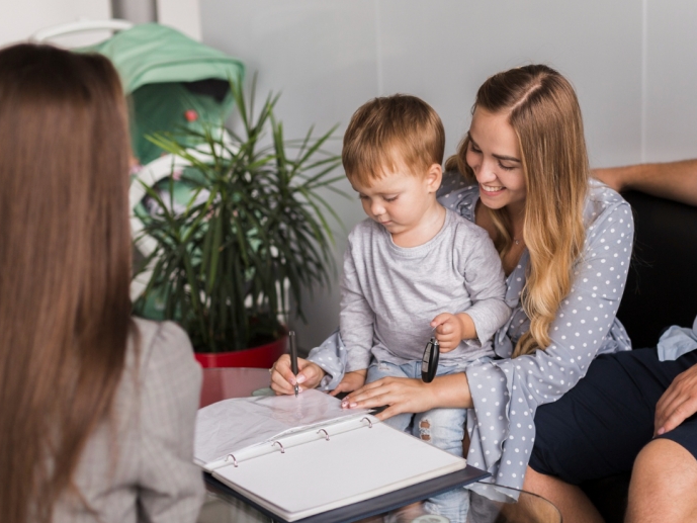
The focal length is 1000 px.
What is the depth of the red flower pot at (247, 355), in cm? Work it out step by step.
Edges: (201, 366), (286, 348)
True size: about 27.7 cm
Apparent size = sqrt((286 - 201)^2 + (366 - 348)^2) = 87 px
Depth = focal length * true size / apparent size = 1000 * 27.7 / 87 = 318.4 cm
